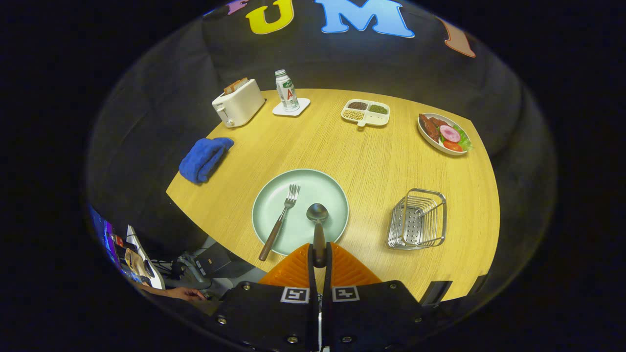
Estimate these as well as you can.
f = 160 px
Does the gap between the lens and the pale green plate seen at (274, 195) exceed 60 cm?
[A] No
[B] Yes
Answer: A
camera to the divided tray seen at (367, 112) distance pls
[A] 219.4 cm
[B] 130.8 cm
[C] 46.5 cm
[D] 78.0 cm
Answer: C
Distance of the bottle seen at (286, 90) from the lens?
[A] 46.8 cm
[B] 21.6 cm
[C] 10.0 cm
[D] 4.6 cm
Answer: A
what's the real distance the fork seen at (279, 222) to the bottle seen at (286, 90)
[A] 49.0 cm
[B] 22.5 cm
Answer: A
In the actual world, the wooden table seen at (371, 161) is how far from the pale green plate seen at (274, 195)?
[A] 36.2 cm
[B] 52.6 cm
[C] 76.4 cm
[D] 24.9 cm
Answer: D
Looking at this photo, what's the depth of the wooden table seen at (371, 161)?
[A] 20.4 cm
[B] 67.5 cm
[C] 37.1 cm
Answer: C
Does the food dish seen at (444, 133) or the fork seen at (279, 222) sit farther from the camera?
[A] the fork
[B] the food dish
Answer: B
The blue cloth seen at (204, 159) vs the white toaster seen at (238, 103): is the first one farther from the camera?
[A] Yes
[B] No
Answer: B
